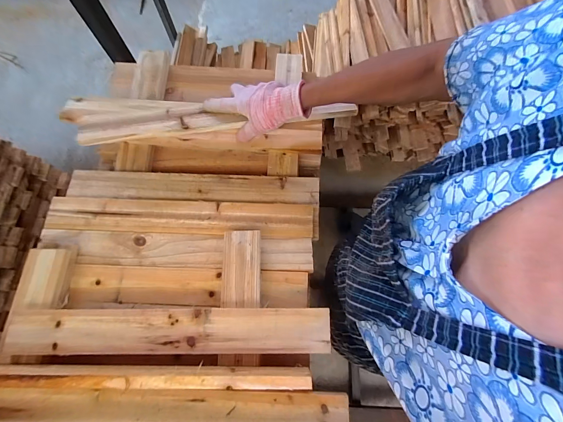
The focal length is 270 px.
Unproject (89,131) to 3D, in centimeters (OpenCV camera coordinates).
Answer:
(-33.3, -13.8, 47.5)

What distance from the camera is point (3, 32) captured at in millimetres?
1699

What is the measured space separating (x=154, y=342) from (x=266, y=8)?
1.993 m

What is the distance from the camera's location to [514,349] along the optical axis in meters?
0.164

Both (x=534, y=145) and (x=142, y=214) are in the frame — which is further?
(x=142, y=214)

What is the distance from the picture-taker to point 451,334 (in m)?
0.203

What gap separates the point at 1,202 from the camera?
3.031 feet

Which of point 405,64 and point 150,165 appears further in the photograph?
point 150,165

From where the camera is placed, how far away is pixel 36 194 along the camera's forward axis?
1.028 meters

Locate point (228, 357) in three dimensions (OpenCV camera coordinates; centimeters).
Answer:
(-7.8, 21.8, 40.8)

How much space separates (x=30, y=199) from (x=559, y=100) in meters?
1.382

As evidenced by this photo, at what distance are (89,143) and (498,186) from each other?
0.569 metres

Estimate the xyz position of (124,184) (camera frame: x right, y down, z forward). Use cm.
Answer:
(-31.0, -5.1, 54.2)

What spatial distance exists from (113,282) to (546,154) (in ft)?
1.889

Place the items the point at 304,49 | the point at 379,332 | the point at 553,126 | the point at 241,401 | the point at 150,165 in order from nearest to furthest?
1. the point at 553,126
2. the point at 379,332
3. the point at 241,401
4. the point at 150,165
5. the point at 304,49

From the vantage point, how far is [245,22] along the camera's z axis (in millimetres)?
1779

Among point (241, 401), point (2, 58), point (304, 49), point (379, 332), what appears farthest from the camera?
point (2, 58)

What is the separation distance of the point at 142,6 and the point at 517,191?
2.392 meters

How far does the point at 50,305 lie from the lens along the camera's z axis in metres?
0.434

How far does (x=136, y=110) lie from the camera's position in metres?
0.521

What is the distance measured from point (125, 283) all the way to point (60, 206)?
7.97 inches

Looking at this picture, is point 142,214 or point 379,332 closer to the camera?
point 379,332

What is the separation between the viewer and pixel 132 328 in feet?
1.345
